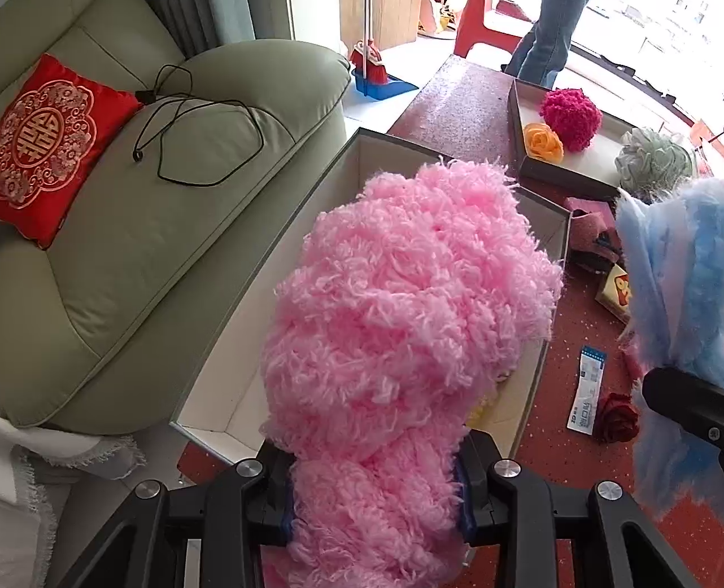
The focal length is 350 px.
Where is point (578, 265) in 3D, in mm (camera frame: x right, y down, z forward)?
(242, -35, 336)

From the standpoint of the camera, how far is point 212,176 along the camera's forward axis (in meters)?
0.52

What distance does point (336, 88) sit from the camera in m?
0.61

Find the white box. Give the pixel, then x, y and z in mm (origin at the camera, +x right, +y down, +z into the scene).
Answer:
(279,264), at (-60, -22, 250)

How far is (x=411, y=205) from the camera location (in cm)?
9.1

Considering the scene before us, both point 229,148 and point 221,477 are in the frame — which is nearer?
point 221,477

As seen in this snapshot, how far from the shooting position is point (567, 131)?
386 mm

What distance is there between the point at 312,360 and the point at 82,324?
0.55m

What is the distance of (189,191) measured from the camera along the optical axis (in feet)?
1.65

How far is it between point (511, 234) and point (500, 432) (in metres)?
0.17

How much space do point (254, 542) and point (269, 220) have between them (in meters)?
0.66

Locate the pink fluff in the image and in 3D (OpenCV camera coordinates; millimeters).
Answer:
(404, 317), at (9, 5, 69)

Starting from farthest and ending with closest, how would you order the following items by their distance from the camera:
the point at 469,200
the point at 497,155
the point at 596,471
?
the point at 497,155 → the point at 596,471 → the point at 469,200

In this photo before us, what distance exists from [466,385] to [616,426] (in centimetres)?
27.9

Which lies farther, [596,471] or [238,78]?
[238,78]

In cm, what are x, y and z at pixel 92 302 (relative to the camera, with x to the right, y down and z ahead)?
(-43.0, 0.7, 43.2)

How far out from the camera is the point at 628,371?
28.4cm

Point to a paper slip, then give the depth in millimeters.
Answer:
(588,390), 278 millimeters

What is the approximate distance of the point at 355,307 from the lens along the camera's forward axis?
0.240 ft

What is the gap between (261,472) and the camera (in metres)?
0.07
